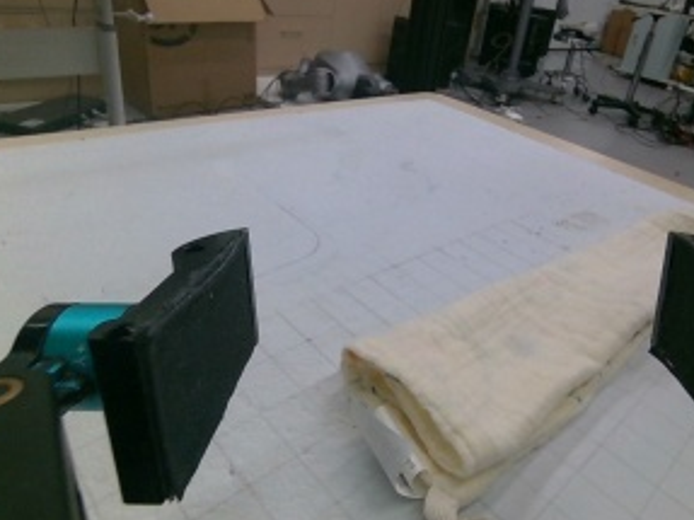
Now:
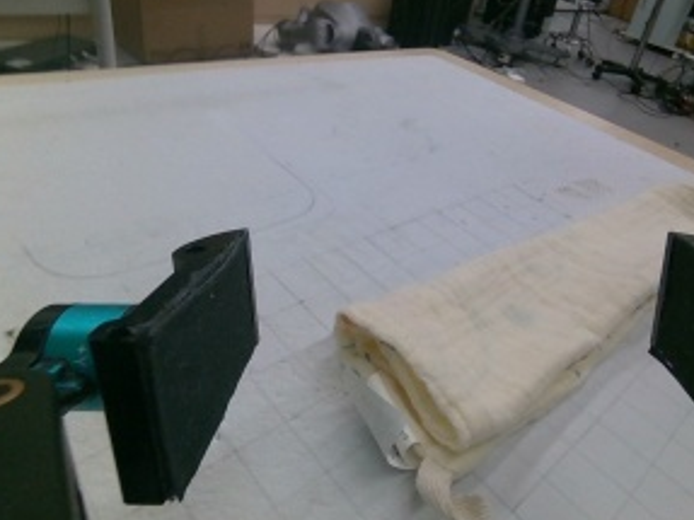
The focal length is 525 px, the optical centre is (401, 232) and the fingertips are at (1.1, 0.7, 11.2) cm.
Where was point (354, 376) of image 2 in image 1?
[361, 408]
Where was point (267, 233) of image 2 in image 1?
[273, 276]
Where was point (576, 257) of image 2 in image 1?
[574, 287]
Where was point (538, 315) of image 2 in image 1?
[538, 344]
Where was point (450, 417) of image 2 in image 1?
[455, 444]
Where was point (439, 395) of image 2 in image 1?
[443, 423]
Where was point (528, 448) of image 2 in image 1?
[533, 474]
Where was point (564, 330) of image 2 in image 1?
[564, 357]
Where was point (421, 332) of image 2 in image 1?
[425, 364]
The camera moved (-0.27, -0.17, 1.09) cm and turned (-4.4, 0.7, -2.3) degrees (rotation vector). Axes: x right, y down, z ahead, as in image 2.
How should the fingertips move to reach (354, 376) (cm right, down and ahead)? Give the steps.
Same point in image 1: (361, 408)
Lens distortion: small
With the camera's turn undone = (361, 408) rotated by (4.4, -0.7, 2.3) degrees = (349, 363)
Shift in y = 363 − 376 = -13 px
Pixels from centre = 363 − 232 = 131 px
Depth = (focal length × move down − pixels from centre × move ahead) ÷ shift = (525 × (-0.17) − 131 × 1.09) ÷ (-13) = (-89.25 − 142.79) ÷ (-13) = -232.04 ÷ (-13) = 17.8 cm
Right of the camera = (x − centre x) × depth ÷ focal length = (354 − 401) × 17.8 ÷ 525 = -1.6 cm
Down from the camera = (y − centre y) × depth ÷ focal length = (376 − 232) × 17.8 ÷ 525 = 4.9 cm
Offset = (right, down, depth) − fingertips = (-1.6, 4.9, 17.8) − (1.1, 0.7, 11.2) = (-2.7, 4.2, 6.6) cm
If I closed now, would that point be between the fingertips? no
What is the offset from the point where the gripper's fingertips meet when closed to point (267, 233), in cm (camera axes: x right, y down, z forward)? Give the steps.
Same point in image 1: (273, 276)
Lens distortion: small
With the camera's turn undone = (273, 276) rotated by (4.4, -0.7, 2.3) degrees = (266, 230)
Shift in y = 230 − 233 = -3 px, too small to triangulate
Depth ≈ 26.9 cm
Right of the camera = (x − centre x) × depth ÷ focal length = (267 − 401) × 26.9 ÷ 525 = -6.9 cm
Down from the camera = (y − centre y) × depth ÷ focal length = (233 − 232) × 26.9 ÷ 525 = 0.1 cm
Offset = (right, down, depth) − fingertips = (-6.9, 0.1, 26.9) − (1.1, 0.7, 11.2) = (-8.0, -0.6, 15.7) cm
If I closed now, would that point be between the fingertips? no
